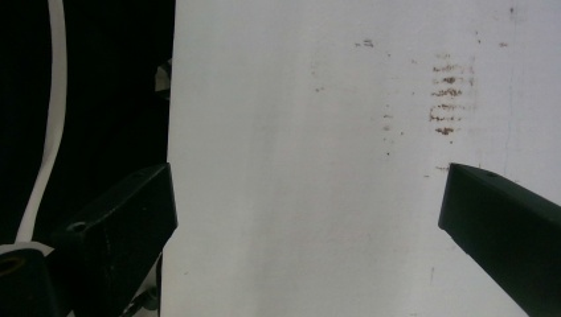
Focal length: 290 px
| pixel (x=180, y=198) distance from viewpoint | 23.6 centimetres |
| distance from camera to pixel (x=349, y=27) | 24.3 centimetres |
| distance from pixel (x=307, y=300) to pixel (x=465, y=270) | 14.7 centimetres |
